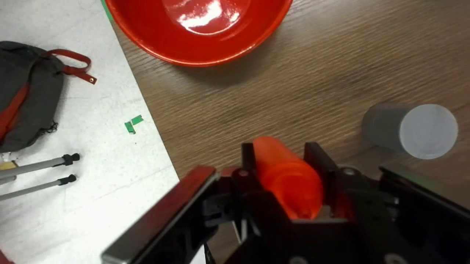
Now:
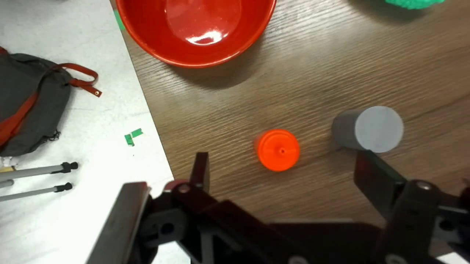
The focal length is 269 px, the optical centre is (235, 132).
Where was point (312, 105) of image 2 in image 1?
[339, 100]
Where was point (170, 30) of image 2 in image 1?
[168, 18]
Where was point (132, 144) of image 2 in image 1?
[133, 132]
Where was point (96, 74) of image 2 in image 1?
[89, 59]
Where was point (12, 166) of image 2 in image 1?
[13, 161]
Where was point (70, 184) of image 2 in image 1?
[74, 176]
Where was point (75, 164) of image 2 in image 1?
[77, 155]
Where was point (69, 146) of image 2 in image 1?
[68, 137]
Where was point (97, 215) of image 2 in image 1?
[104, 204]
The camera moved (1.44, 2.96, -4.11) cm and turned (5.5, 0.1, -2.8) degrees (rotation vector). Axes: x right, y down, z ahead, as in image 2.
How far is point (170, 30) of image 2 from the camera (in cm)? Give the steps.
Same point in image 1: (168, 18)
Lens distortion: small
With the camera's turn undone = (168, 18) rotated by (-5.5, -0.1, 2.8) degrees = (175, 44)
Shift in y = 44 - 30 = 14 px
Pixels from centre = 44 - 132 = -88 px
Depth = (focal length * move down - pixels from centre * move ahead) / shift = (269 * 2.96 - (-88) * (-4.11)) / 14 = (796.24 - 361.68) / 14 = 434.56 / 14 = 31.0 cm
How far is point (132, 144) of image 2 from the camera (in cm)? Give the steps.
Same point in image 1: (133, 132)
Lens distortion: small
With the camera's turn undone = (133, 132) rotated by (-5.5, -0.1, 2.8) degrees = (132, 153)
Shift in y = 153 - 144 = 9 px, too small to triangulate
Depth ~ 101.6 cm
